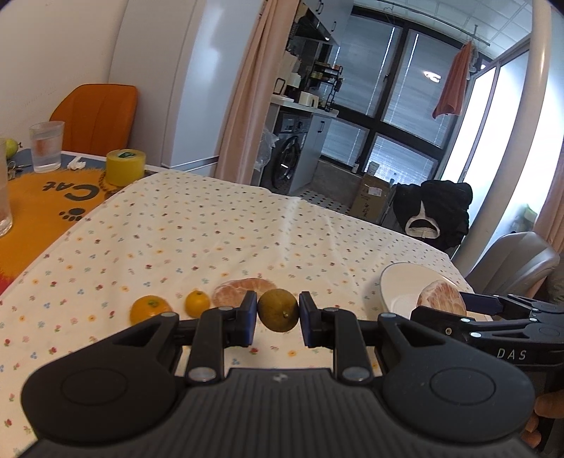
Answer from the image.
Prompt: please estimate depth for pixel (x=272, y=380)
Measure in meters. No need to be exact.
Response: approx. 0.06 m

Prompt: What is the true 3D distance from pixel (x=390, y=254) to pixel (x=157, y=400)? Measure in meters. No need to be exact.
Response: approx. 0.48 m

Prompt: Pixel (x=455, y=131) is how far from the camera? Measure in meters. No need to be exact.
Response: approx. 2.02 m

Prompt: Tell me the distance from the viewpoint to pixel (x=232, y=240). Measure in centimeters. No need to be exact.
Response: approx. 36 cm

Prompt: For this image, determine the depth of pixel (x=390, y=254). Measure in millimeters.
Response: approx. 467 mm

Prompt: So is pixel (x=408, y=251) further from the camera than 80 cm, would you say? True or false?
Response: false

